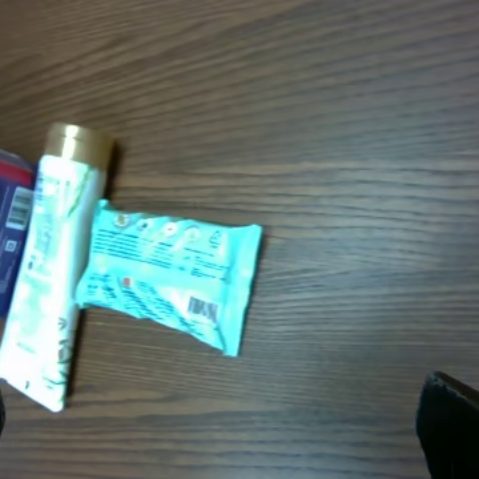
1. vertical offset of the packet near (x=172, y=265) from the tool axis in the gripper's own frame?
down by 6.9 centimetres
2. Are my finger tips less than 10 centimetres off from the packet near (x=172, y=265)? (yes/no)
no
